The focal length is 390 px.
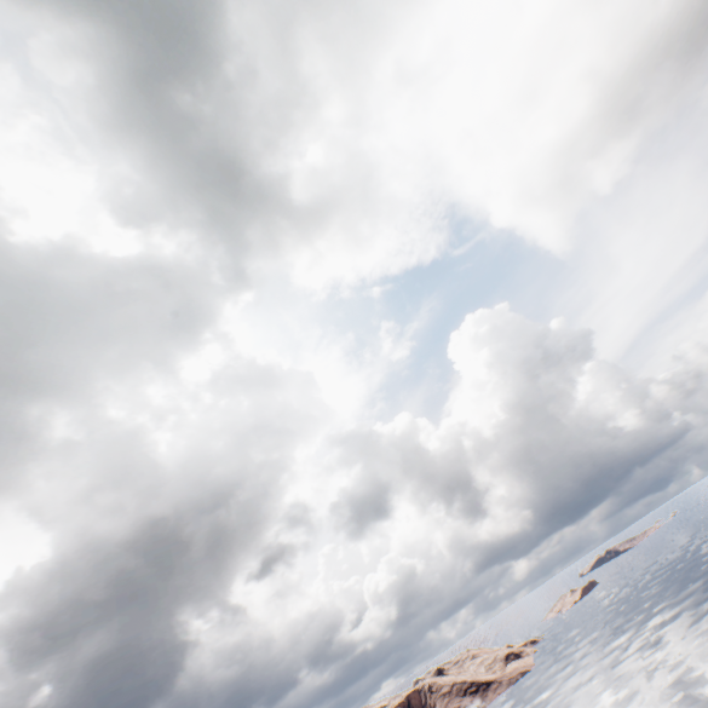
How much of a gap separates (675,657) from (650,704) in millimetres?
12160

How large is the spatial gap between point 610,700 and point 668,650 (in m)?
12.6

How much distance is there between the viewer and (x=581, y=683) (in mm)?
69945

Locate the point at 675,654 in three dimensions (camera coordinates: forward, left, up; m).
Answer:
(56.78, -48.08, -44.94)

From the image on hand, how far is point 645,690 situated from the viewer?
172ft

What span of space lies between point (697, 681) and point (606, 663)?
31.1 m

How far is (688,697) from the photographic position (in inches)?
1746

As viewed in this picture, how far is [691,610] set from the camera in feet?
226

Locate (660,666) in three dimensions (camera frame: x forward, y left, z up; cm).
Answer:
(5634, -4541, -4642)

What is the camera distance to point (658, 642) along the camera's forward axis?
64.9 metres

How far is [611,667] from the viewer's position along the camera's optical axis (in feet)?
222

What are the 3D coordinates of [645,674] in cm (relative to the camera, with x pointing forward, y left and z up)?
(5671, -4357, -4801)

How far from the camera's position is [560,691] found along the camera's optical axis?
72540mm

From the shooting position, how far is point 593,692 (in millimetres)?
62553

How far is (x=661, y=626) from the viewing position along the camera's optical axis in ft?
234
